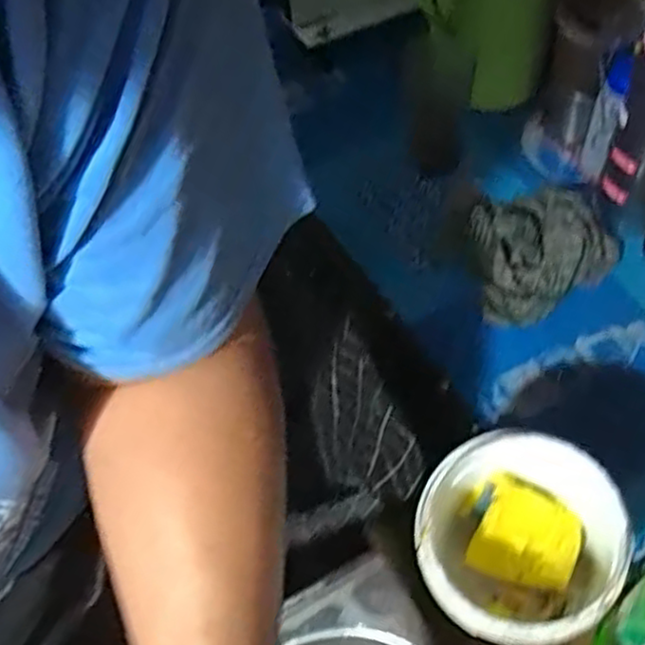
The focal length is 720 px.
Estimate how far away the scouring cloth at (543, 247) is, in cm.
73.0
